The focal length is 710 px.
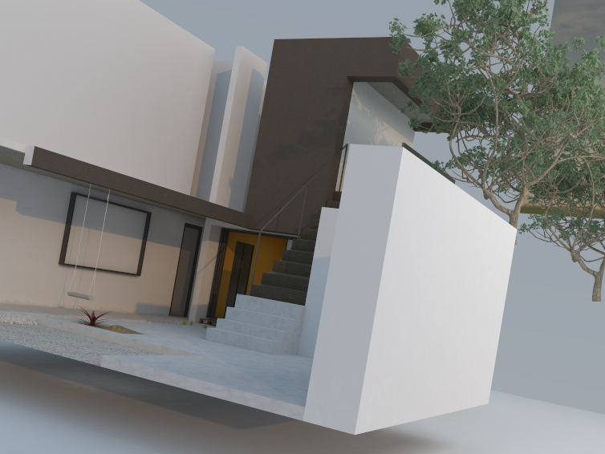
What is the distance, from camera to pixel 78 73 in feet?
41.1

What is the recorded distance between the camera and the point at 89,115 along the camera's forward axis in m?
12.8

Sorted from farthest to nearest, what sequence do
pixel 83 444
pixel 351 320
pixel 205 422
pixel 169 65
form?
pixel 169 65 → pixel 205 422 → pixel 83 444 → pixel 351 320

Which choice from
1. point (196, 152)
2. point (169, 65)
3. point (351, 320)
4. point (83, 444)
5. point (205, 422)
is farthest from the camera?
point (196, 152)

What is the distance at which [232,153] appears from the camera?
15.1m

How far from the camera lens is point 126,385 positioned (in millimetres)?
9830

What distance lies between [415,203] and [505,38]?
15.5 feet

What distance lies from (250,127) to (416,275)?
983 cm

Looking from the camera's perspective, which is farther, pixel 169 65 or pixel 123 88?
pixel 169 65

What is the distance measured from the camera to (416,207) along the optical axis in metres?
6.17

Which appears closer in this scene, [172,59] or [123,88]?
[123,88]

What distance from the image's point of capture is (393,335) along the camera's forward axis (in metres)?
6.05

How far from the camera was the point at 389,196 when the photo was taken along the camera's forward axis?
5768 millimetres

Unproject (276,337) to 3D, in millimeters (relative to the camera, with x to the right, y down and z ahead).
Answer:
(-373, 1581, 10089)

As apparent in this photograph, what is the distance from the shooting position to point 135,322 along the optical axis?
446 inches

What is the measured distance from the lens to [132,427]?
7351 mm

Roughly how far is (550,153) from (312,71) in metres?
6.83

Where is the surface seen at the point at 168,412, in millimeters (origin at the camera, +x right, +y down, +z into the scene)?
(-1601, 2225, 8424)

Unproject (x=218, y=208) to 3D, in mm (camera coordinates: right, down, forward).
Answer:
(-1520, -320, 13033)

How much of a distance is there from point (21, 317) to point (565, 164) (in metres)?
11.7

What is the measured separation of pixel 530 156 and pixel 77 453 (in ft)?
28.2

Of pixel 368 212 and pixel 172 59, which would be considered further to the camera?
pixel 172 59

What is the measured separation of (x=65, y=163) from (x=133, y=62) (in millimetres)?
4235
